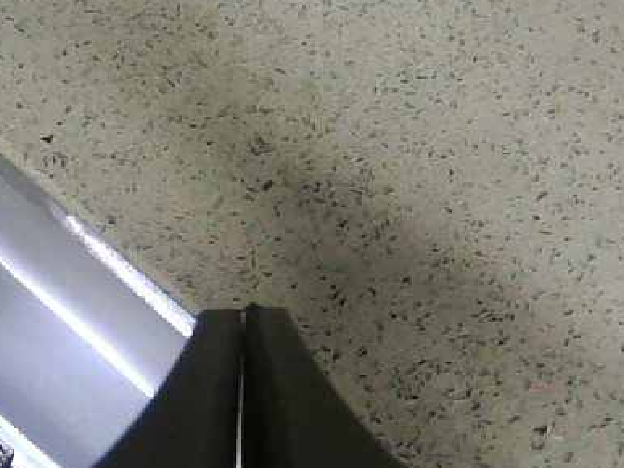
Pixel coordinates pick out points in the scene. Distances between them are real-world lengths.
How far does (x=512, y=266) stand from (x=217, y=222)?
86mm

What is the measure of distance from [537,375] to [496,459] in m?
0.026

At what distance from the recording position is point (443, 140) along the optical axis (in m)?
0.246

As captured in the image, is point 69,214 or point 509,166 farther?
point 509,166

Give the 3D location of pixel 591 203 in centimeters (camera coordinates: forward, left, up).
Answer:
(24.7, -8.3, 1.0)

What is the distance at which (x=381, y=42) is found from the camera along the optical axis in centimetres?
25.4

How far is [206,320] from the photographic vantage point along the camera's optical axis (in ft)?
0.351

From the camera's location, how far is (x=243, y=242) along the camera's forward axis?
8.92 inches

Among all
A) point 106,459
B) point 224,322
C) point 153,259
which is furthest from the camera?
point 153,259

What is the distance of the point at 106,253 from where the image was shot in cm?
22.8

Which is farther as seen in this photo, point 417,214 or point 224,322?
point 417,214

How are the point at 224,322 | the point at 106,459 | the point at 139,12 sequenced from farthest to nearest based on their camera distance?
1. the point at 139,12
2. the point at 224,322
3. the point at 106,459

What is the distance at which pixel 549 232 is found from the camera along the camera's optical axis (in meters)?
0.242

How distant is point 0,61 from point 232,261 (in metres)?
0.094

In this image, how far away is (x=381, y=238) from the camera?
0.233 meters

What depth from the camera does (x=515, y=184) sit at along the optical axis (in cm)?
24.5

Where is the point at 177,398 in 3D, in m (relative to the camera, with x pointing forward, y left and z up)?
(0.087, 0.015, -0.018)

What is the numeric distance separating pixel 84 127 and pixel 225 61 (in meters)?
0.049

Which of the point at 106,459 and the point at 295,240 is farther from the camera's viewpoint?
the point at 295,240

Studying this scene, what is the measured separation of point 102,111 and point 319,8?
7.9 cm

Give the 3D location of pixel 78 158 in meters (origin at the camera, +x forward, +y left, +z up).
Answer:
(0.226, 0.069, 0.022)

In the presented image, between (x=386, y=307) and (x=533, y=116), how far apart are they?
0.080 metres

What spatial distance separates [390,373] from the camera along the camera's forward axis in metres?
0.222
